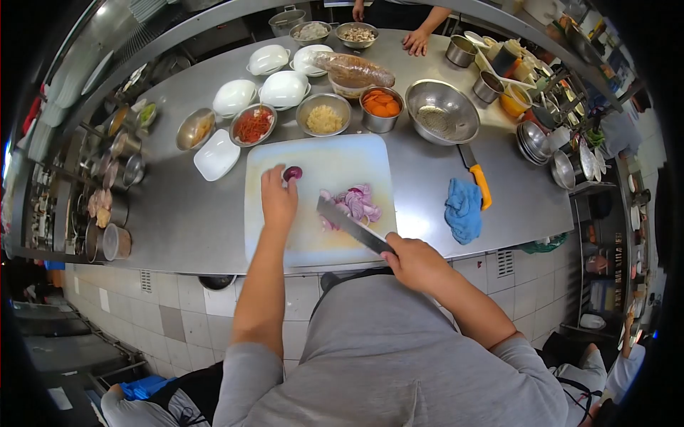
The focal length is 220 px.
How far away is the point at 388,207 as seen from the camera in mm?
544

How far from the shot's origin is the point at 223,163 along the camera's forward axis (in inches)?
23.98

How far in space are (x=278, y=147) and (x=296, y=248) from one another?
0.921 feet

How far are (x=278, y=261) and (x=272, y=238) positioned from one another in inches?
1.81

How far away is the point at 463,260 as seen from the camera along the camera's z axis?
1366mm

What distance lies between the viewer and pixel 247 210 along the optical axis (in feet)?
1.840

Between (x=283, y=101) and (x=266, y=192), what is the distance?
0.358 meters

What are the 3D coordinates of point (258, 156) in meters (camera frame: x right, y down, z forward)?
(-0.226, -0.172, 0.581)

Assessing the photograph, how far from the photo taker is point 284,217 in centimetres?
43.6

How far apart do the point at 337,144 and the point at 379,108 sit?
0.522ft

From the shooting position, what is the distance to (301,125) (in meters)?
0.572

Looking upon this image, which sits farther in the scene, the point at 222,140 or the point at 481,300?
the point at 222,140

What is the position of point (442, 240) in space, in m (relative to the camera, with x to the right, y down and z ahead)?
(0.292, 0.068, 0.564)

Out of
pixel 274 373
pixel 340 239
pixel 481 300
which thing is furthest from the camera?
pixel 340 239

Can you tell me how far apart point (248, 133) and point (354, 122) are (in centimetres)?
32.9

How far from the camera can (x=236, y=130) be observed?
1.963ft

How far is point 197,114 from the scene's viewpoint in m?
0.573

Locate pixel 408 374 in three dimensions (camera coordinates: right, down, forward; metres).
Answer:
(0.081, 0.183, 0.196)

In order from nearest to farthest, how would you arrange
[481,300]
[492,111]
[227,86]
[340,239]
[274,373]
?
[274,373]
[481,300]
[340,239]
[227,86]
[492,111]

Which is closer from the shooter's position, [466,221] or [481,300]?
[481,300]

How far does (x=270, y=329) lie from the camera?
33.3 centimetres

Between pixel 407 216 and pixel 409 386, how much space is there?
49.2 cm

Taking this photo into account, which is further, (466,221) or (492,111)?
(492,111)
